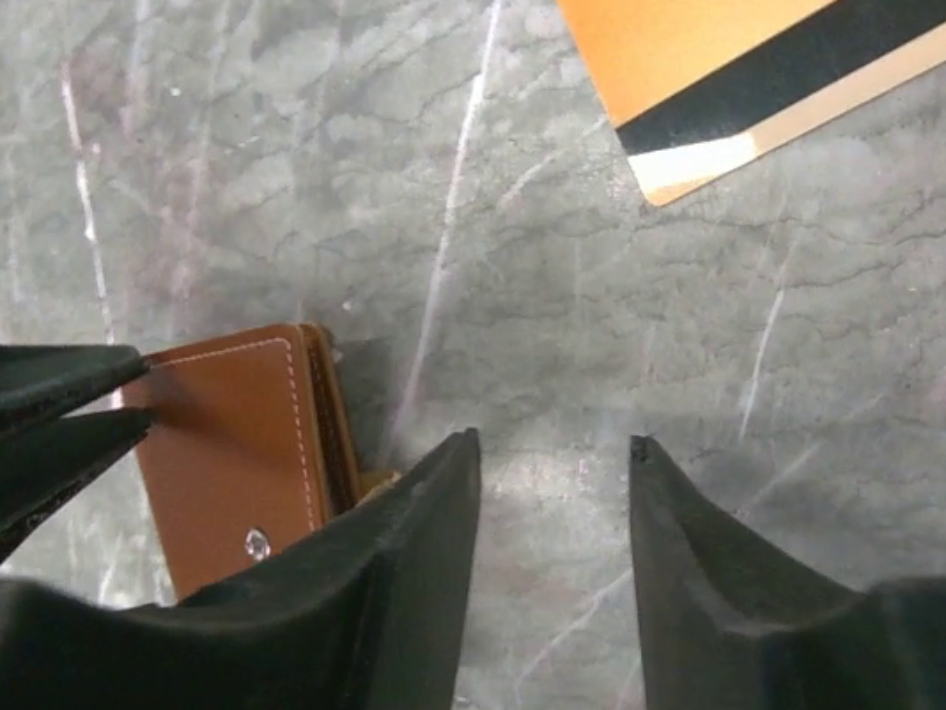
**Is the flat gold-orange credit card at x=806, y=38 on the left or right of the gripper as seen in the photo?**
right

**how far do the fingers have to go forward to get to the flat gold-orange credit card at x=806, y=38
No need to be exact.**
About 5 centimeters.

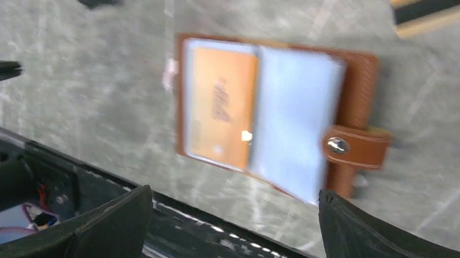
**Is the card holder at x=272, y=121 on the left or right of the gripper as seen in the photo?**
right

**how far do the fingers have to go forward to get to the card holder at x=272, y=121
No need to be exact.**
About 7 centimeters.

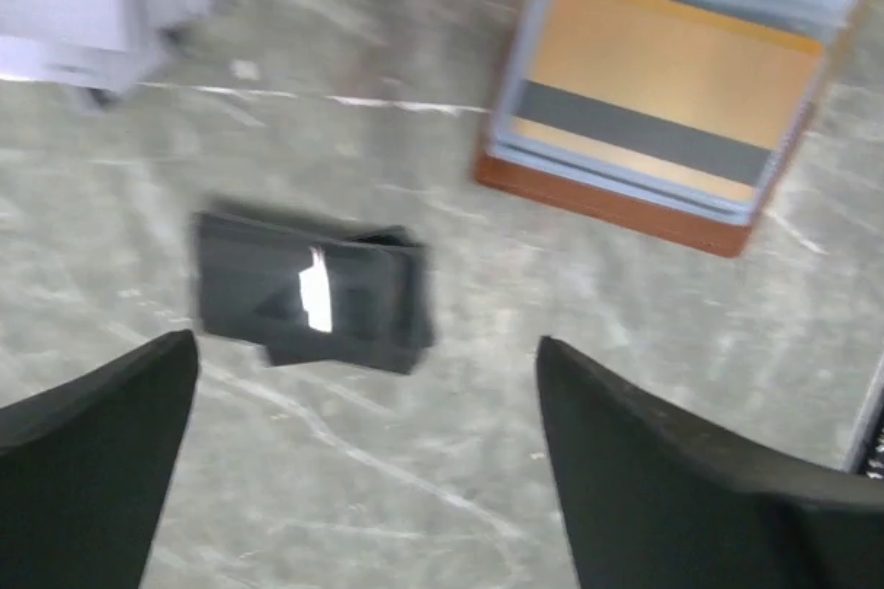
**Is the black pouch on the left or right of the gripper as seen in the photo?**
left

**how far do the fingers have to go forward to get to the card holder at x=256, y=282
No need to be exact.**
About 9 centimeters.

